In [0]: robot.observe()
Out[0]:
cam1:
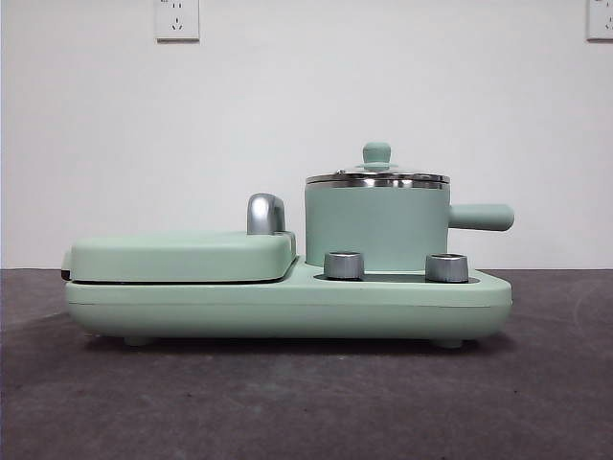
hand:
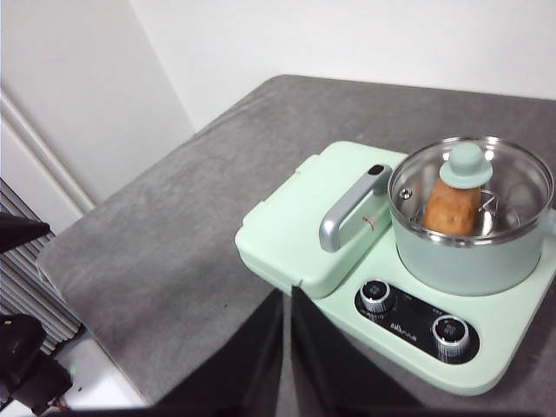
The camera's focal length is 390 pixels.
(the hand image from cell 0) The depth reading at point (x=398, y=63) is 0.849m.
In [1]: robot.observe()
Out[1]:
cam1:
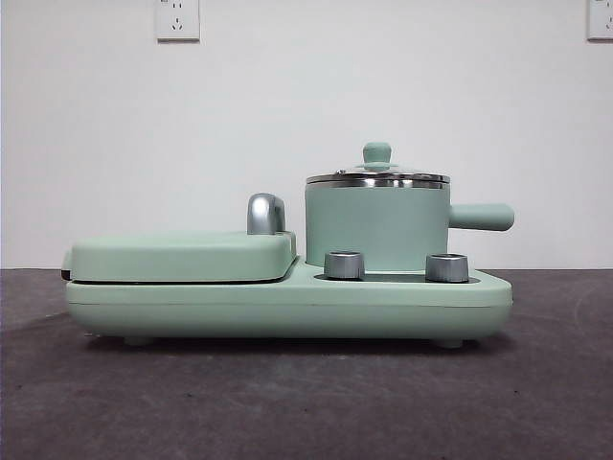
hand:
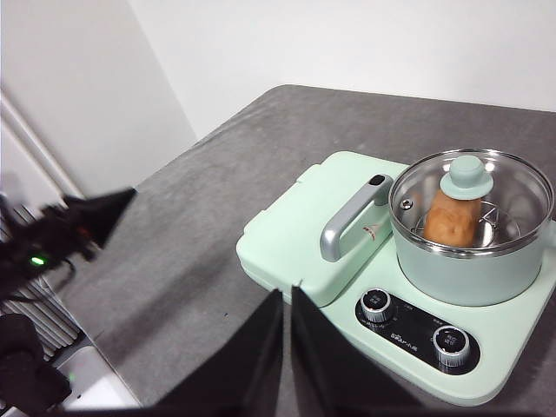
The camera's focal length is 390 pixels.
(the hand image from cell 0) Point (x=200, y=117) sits 1.621m from the camera.
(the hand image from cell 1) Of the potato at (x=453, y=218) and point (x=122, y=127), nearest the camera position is the potato at (x=453, y=218).
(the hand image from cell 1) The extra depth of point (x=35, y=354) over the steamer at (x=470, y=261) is 0.138m.
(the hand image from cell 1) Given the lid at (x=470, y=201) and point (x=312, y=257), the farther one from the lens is point (x=312, y=257).
